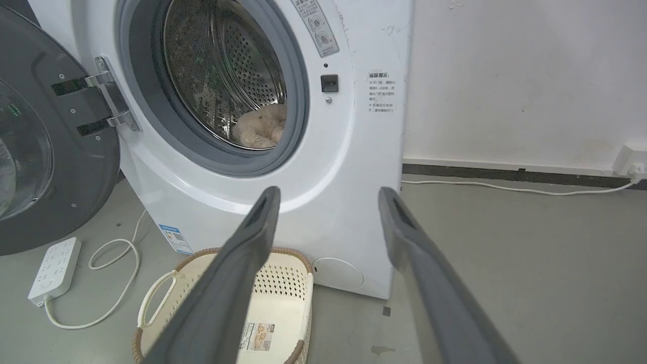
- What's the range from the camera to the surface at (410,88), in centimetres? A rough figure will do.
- 78 cm
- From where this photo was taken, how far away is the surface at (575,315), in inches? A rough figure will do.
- 19 in
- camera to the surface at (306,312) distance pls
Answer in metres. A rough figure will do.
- 0.40 m
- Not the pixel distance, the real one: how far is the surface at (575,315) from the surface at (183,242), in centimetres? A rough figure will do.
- 93 cm
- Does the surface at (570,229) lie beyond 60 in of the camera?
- nope
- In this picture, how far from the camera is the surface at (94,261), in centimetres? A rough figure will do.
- 77 cm
